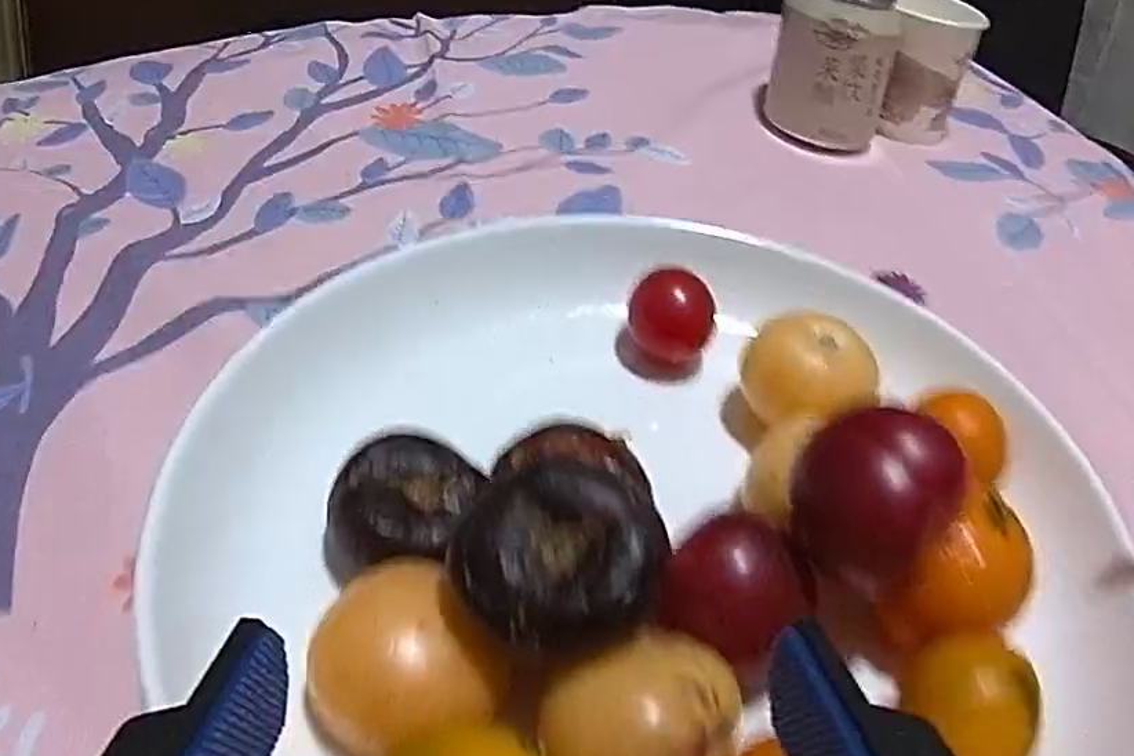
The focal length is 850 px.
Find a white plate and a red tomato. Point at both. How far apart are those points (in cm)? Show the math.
White plate: pixel (480, 337), depth ≈ 26.8 cm
Red tomato: pixel (672, 312), depth ≈ 25.9 cm
Gap in the image plane ≈ 6.0 cm
Depth gap = 26.8 - 25.9 = 0.9 cm
Distance = sqrt(gap in the image plane^2 + depth gap^2) = sqrt(6.0^2 + 0.9^2) = 6.1 cm
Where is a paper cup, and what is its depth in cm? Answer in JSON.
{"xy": [940, 31], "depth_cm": 39.5}
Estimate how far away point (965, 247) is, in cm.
36.7
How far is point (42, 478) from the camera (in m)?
0.23
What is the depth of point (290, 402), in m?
0.23
